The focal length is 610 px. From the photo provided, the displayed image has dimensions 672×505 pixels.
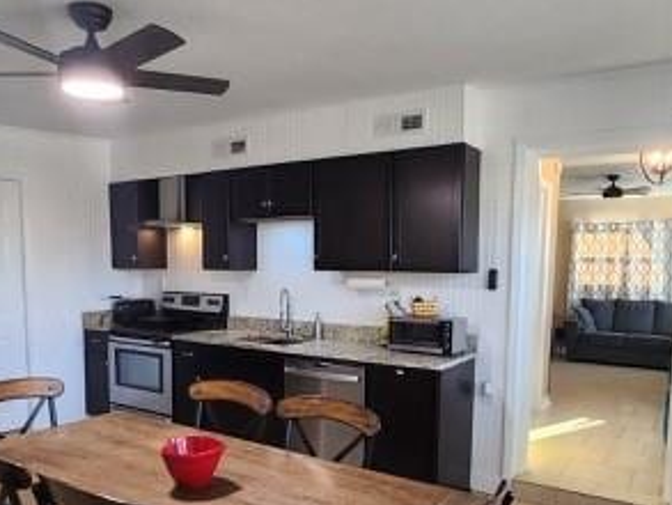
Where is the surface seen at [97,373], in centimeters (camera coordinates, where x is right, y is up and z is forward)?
(-207, -107, 518)

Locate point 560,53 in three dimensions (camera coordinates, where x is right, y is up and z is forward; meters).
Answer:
(1.11, 0.95, 3.23)

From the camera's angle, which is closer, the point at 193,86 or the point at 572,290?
the point at 193,86

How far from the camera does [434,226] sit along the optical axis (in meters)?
3.76

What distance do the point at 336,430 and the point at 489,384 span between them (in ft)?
3.30

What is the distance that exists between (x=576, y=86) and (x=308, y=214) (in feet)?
5.94

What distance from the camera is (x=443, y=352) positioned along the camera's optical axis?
3.70 m

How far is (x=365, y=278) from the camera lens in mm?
4320

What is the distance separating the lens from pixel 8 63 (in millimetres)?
3288

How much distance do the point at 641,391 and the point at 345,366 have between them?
4487mm

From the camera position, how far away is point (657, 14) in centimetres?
274

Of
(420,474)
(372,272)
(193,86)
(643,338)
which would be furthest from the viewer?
(643,338)

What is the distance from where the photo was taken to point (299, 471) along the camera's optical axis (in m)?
2.09

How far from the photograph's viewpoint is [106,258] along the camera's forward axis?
5504 mm

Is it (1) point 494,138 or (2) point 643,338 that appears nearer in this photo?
(1) point 494,138

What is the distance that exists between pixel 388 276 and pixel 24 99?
2.61 metres

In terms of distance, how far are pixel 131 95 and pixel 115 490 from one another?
285 centimetres

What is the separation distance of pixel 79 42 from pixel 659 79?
9.58 ft

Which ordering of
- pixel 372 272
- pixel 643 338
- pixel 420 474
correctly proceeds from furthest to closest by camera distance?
pixel 643 338 → pixel 372 272 → pixel 420 474

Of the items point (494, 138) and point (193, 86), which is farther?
point (494, 138)

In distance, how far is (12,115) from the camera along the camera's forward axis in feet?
14.6

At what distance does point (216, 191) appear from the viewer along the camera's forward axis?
4.82 meters

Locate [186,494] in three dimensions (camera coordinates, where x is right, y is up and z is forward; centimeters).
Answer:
(-48, -78, 187)
